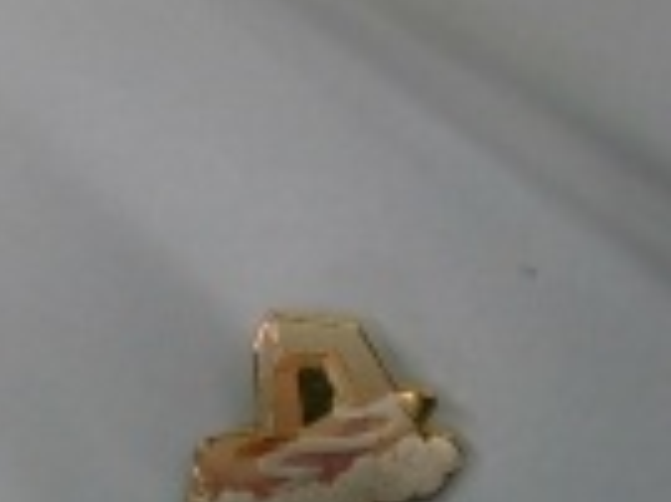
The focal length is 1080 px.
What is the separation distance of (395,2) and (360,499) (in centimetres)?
8.4

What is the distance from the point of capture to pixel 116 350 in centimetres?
17.1

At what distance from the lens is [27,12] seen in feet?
0.630

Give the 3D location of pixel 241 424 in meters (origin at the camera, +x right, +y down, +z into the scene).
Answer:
(-0.015, 0.026, 0.167)

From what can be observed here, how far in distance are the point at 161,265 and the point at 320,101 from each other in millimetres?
39

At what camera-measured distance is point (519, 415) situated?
0.167 metres

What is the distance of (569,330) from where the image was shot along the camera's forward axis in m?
0.171

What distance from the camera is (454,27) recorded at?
18.8 cm

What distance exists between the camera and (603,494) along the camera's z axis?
16.3 cm

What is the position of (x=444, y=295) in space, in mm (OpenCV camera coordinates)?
(16, 6, 173)

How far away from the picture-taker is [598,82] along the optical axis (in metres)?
0.184

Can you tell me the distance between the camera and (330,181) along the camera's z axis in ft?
0.589

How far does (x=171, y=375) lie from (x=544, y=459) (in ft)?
0.182

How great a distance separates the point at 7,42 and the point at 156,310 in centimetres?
5.9

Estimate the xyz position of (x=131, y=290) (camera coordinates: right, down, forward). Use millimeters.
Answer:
(-33, 6, 174)

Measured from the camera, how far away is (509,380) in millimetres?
168

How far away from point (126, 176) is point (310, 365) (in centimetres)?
4.5
